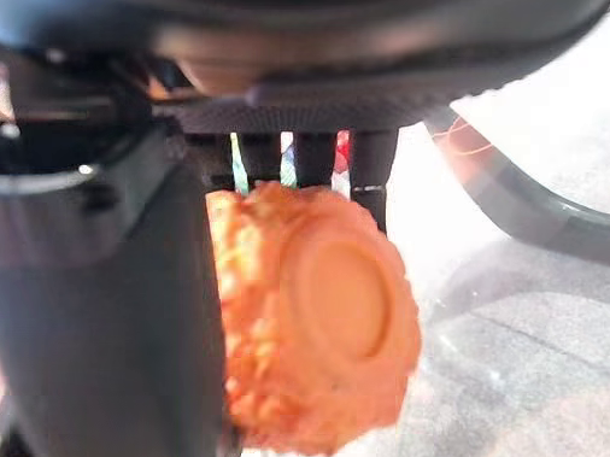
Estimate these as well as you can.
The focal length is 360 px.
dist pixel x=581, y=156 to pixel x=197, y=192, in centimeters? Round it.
That's roughly 83 cm.
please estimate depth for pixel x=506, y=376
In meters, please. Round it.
0.56 m.
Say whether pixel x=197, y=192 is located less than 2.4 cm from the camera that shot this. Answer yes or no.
no
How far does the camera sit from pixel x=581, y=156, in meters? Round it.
0.69 m or so.
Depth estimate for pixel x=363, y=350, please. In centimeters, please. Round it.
Maybe 10 cm.
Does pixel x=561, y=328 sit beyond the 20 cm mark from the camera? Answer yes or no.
yes
